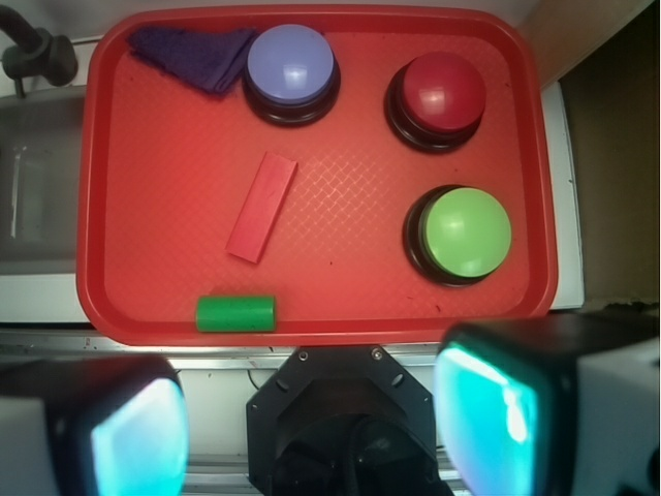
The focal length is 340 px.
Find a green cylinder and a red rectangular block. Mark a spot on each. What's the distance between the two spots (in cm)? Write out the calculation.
Green cylinder: at (237, 313), depth: about 25.8 cm
Red rectangular block: at (262, 205), depth: about 27.8 cm
Offset in the image plane: about 8.7 cm
Depth offset = 27.8 - 25.8 = 2.0 cm
Total distance = sqrt(offset in the image plane^2 + depth offset^2) = sqrt(8.7^2 + 2.0^2) = 8.9 cm
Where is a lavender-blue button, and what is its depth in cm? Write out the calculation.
Location: (291, 66)
Edges: (246, 66), (335, 66)
Size in pixels = 335 - 246 = 89 px
True size: about 7.1 cm
Depth = focal length * true size / size in pixels = 340 * 7.1 / 89 = 27.1 cm
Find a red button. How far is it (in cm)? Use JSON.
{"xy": [443, 90], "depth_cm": 26.4}
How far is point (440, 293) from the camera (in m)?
0.288
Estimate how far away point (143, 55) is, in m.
0.295
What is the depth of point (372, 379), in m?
0.261
